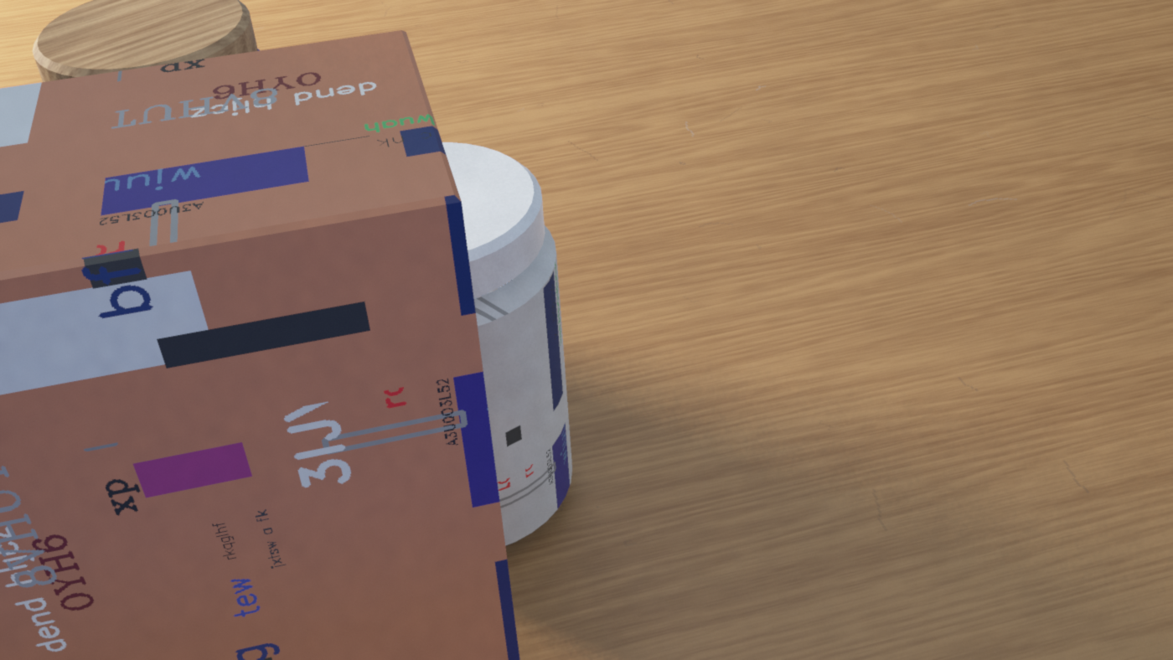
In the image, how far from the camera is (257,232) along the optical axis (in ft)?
0.53

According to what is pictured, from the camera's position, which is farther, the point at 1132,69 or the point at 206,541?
the point at 1132,69

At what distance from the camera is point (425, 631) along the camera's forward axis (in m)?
0.22

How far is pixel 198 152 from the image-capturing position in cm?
17.9

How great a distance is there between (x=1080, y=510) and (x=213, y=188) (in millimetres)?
292

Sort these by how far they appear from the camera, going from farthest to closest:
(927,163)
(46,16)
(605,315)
1. (46,16)
2. (927,163)
3. (605,315)

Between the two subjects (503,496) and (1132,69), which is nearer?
(503,496)

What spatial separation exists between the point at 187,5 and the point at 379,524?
0.825 feet

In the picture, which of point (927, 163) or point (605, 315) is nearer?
point (605, 315)

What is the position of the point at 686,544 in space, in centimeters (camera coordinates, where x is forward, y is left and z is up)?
(36.4, -3.0, -6.4)

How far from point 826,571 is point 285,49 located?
0.22 m

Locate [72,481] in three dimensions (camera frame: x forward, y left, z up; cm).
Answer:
(17.8, 7.5, -2.2)

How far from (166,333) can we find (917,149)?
1.423 ft

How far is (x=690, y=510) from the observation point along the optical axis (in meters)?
0.38

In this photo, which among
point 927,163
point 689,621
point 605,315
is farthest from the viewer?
point 927,163

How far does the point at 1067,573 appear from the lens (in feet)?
1.15

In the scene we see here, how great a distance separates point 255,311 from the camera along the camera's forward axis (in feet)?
0.55

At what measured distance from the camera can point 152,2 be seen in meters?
0.39

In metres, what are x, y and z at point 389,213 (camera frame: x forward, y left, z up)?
(0.164, 0.027, 0.016)

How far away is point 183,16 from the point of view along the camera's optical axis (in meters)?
0.38

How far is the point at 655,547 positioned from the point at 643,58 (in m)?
0.33

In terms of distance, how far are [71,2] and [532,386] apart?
1.726 ft

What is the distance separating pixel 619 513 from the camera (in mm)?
376
